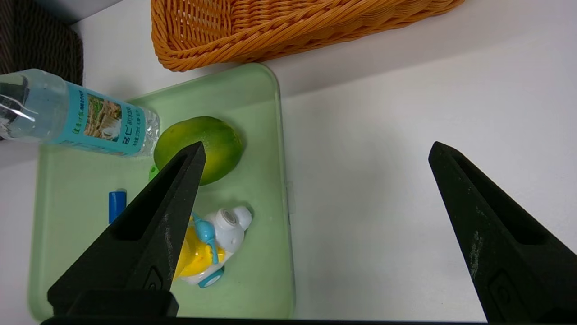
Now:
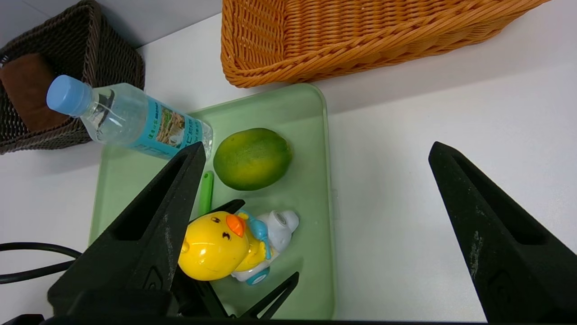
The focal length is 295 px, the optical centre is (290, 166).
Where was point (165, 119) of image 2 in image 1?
[94, 109]
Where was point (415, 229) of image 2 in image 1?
[374, 222]
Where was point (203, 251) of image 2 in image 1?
hidden
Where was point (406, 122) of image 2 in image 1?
[364, 104]
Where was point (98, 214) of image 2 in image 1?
[41, 214]
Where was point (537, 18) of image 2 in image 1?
out of view
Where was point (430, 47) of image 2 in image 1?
[389, 20]
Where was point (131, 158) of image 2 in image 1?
[74, 151]
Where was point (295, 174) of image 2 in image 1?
[248, 165]
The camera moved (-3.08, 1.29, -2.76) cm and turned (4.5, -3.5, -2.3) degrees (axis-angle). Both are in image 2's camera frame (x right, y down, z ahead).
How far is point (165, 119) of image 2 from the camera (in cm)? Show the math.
Match in image 1: (94, 109)
Lens distortion: small
Without the rotation = (94, 109) rotated by (-4.5, 3.5, 2.3) degrees = (123, 127)
Disparity in x = 123 - 165 = -42 px
Pixels from centre = 123 - 290 = -167 px
Depth = (focal length * move right - pixels from centre * move ahead) / disparity = (295 * (-3.08) - (-167) * (-2.76)) / (-42) = (-908.6 - 460.92) / (-42) = -1369.52 / (-42) = 32.6 cm
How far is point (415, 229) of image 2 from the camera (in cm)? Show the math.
Match in image 1: (374, 222)
Lens distortion: small
Without the rotation = (374, 222) rotated by (-4.5, 3.5, 2.3) degrees = (393, 252)
Disparity in y = 252 - 229 = 23 px
Pixels from centre = 252 - 166 = 86 px
Depth = (focal length * move down - pixels from centre * move ahead) / disparity = (295 * 1.29 - 86 * (-2.76)) / 23 = (380.55 - (-237.36)) / 23 = 617.91 / 23 = 26.9 cm
